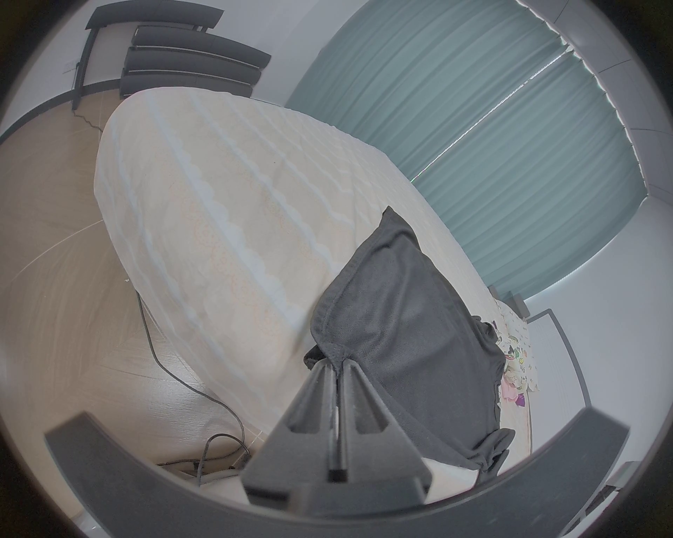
> Which is the more distant of the spot at column 325, row 131 and the spot at column 338, row 302?
the spot at column 325, row 131
> Camera-to-spot at column 500, row 322 range? Roughly is fine.
about 37 in
> How far from the camera would you say the spot at column 195, row 394 is? Roughly is fine.
about 12 in
> Please tell me the depth of the spot at column 401, row 204 as seen from the camera. Roughly is fine.
about 22 in
